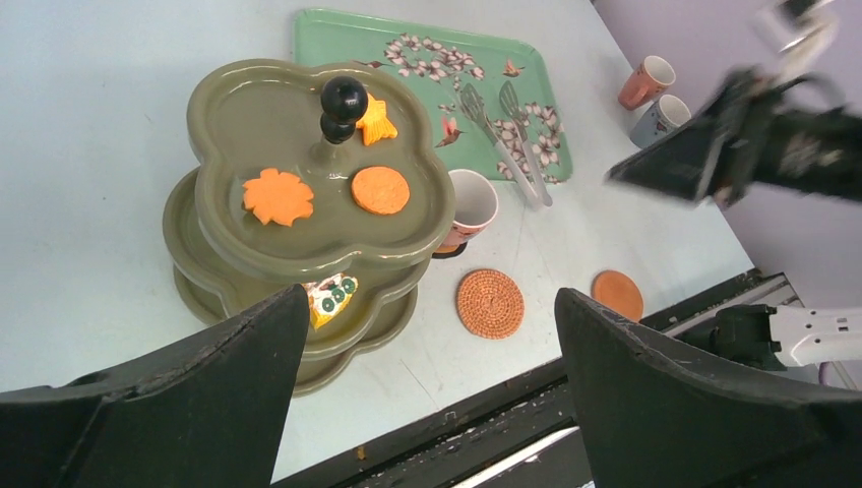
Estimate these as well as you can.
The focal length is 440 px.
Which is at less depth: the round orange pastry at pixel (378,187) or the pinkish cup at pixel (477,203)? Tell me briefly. the round orange pastry
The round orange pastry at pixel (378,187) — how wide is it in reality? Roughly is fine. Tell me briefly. The round orange pastry at pixel (378,187): about 4 cm.
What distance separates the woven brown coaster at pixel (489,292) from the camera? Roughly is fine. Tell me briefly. 61 cm.
